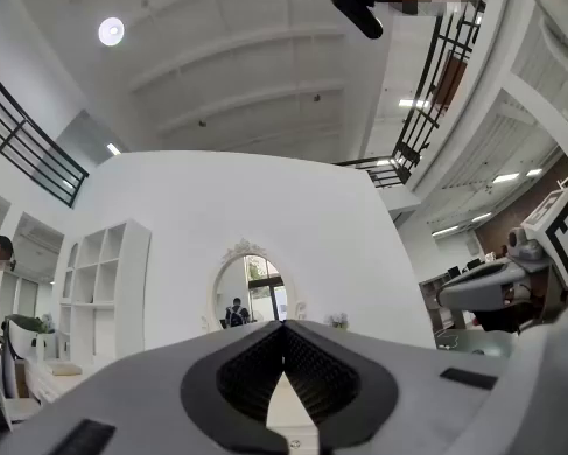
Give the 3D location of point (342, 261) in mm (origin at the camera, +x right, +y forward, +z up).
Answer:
(365, 1057, -215)

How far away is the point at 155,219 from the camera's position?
139.9 centimetres

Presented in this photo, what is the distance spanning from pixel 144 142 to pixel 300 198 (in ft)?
16.22

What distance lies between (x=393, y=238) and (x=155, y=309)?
5.793ft

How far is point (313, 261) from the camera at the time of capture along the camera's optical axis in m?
1.08

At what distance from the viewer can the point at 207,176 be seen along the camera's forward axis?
155.1 cm

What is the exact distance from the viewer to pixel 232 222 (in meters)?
1.28

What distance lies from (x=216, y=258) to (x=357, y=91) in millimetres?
5037

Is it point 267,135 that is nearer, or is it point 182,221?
point 182,221

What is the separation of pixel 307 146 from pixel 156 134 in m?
4.52

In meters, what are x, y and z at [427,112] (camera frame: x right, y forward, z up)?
(2.529, 2.270, 2.035)

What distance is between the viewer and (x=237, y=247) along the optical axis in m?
1.13

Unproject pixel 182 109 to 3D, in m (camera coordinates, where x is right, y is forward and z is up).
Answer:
(-2.585, 3.638, 3.054)

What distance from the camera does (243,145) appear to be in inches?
192.44

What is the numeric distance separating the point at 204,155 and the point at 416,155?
12.428 feet

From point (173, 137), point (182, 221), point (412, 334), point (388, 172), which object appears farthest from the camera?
point (173, 137)

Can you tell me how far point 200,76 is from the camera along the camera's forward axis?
10.080 ft

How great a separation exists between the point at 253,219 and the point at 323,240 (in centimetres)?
51.9

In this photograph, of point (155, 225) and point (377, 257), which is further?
point (155, 225)

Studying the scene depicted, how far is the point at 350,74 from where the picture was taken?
3.27 m

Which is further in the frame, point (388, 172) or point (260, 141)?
point (260, 141)

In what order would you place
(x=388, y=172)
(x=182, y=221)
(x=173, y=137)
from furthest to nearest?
(x=173, y=137) > (x=388, y=172) > (x=182, y=221)

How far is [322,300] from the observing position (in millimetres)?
966
